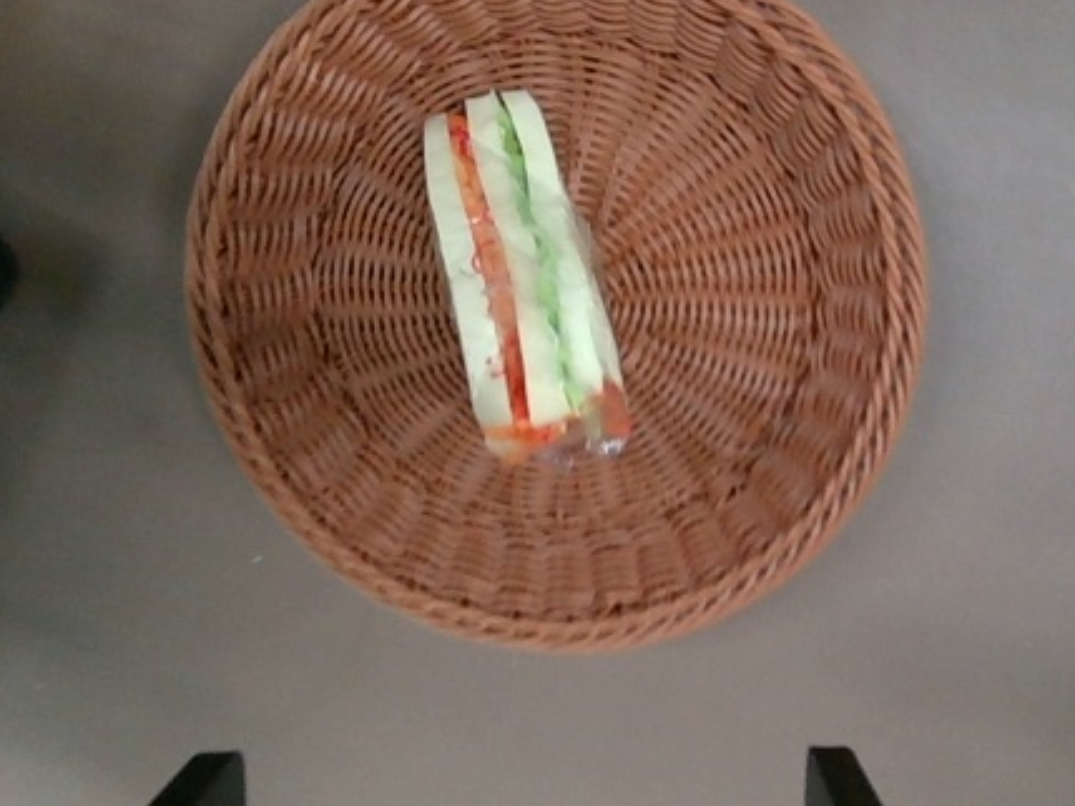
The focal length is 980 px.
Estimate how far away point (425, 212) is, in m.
0.414
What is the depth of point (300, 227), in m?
0.415
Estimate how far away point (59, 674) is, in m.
0.489
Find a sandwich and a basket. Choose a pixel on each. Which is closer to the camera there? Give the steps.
Sandwich: at (523, 282), depth ≈ 33.7 cm
Basket: at (782, 443), depth ≈ 43.1 cm
Comparison: 33.7 < 43.1
Answer: sandwich
